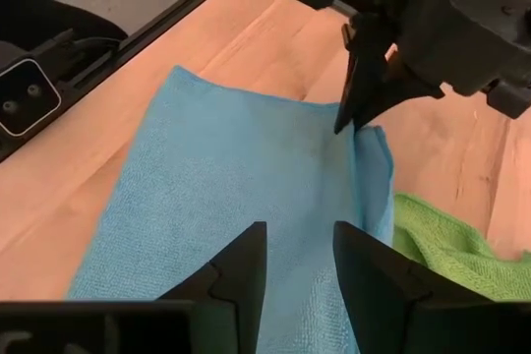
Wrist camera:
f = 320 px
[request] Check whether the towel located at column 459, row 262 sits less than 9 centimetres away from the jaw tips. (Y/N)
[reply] N
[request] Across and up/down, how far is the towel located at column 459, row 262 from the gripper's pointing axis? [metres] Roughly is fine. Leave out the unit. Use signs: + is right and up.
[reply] 0.11, -0.07
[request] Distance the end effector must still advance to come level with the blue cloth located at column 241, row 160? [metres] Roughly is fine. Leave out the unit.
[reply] 0.14
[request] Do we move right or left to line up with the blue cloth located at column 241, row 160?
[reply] left
